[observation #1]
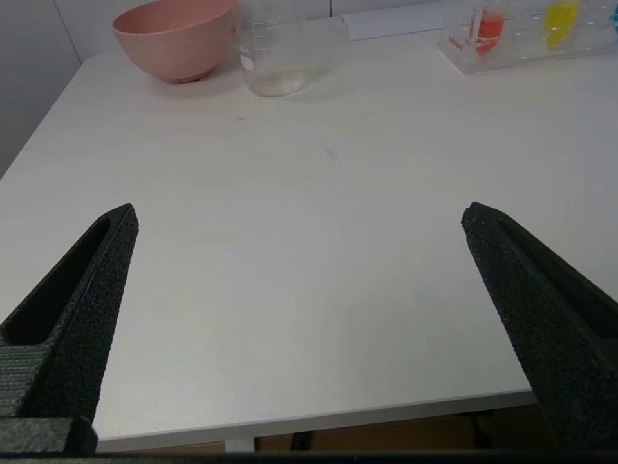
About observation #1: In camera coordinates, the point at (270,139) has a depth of 39 cm.
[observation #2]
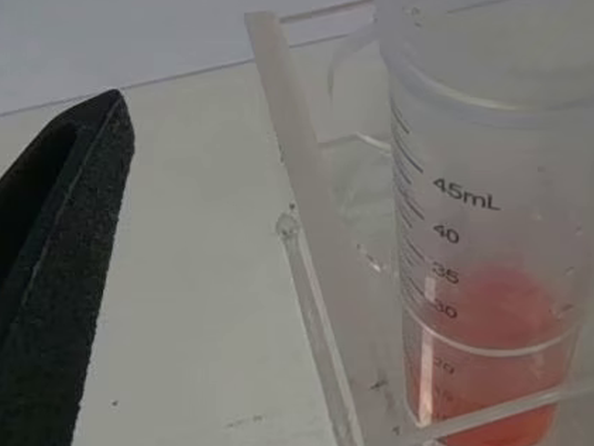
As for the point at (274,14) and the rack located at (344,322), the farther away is the point at (274,14).
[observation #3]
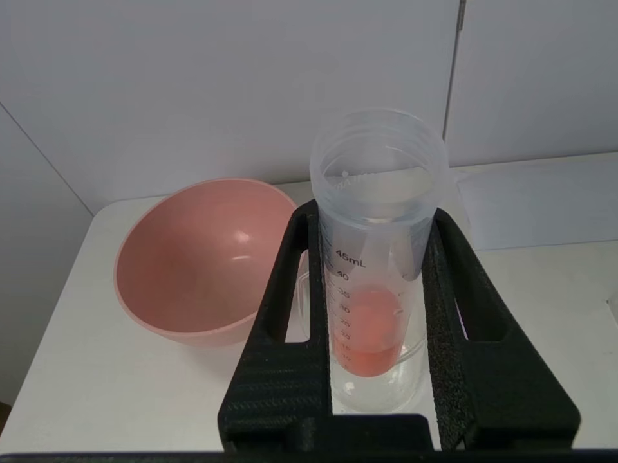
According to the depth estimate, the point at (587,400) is 29 cm from the camera.
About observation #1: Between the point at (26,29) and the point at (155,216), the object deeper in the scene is the point at (26,29).
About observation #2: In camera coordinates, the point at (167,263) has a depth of 22 cm.
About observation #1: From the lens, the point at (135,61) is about 47 cm away.
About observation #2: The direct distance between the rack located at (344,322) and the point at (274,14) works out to 10 cm.
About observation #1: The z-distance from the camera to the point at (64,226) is 33 cm.
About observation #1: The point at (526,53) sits 45 cm from the camera.
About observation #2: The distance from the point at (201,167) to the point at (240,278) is 4 cm.
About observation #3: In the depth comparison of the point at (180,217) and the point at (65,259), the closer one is the point at (180,217).
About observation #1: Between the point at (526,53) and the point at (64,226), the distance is 48 cm.
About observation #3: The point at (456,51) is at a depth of 35 cm.
